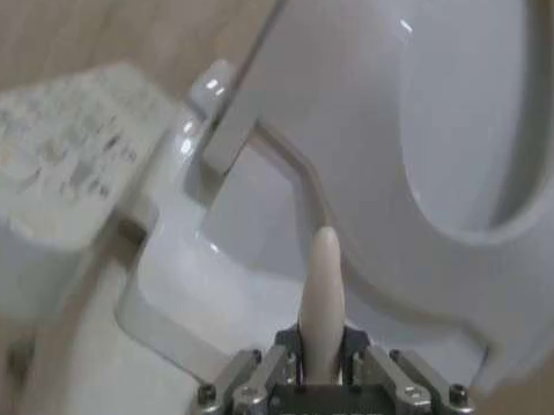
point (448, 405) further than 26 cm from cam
No
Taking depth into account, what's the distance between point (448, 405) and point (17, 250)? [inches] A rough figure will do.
Roughly 6 in
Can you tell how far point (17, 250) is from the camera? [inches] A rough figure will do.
Roughly 5 in
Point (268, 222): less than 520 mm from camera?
Yes
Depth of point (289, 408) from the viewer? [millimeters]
Roughly 130 mm
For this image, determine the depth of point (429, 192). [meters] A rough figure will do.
Roughly 0.39 m
